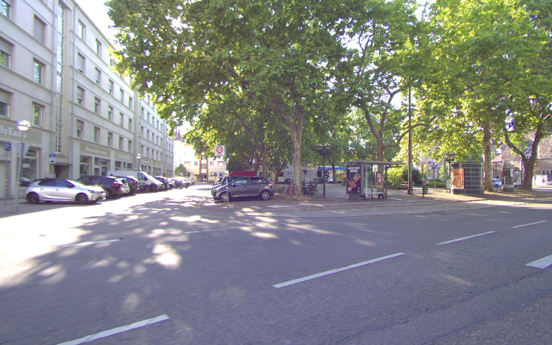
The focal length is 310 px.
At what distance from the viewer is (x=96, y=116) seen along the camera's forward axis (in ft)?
107

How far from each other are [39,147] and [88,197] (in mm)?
8981

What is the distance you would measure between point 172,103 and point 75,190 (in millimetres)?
16469

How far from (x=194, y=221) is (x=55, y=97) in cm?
2338

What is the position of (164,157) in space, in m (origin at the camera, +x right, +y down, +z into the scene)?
(-25.56, -3.24, 69.89)

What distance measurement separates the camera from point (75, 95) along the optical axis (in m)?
28.1

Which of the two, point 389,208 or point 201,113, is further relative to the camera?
point 201,113

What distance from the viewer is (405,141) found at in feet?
110

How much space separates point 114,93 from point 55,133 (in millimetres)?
14615

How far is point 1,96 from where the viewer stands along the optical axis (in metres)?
18.9

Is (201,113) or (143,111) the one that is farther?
(143,111)

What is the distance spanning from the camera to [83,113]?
2951 centimetres

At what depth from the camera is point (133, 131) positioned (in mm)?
45685

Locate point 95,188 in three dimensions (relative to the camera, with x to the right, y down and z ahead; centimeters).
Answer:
(-1040, 90, 1758)

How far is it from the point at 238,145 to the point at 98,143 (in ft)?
83.2

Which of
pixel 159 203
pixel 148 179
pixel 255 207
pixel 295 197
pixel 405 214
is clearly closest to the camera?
pixel 405 214

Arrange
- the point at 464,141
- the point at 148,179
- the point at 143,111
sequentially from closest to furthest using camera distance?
the point at 148,179
the point at 464,141
the point at 143,111

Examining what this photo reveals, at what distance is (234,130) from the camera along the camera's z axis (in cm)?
4274

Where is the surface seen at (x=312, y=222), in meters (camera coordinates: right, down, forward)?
(1.14, 1.49, 9.55)

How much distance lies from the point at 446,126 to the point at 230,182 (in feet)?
102

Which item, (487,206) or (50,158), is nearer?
(487,206)

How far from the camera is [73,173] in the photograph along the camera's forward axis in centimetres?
2766

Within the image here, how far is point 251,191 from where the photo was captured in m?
19.0
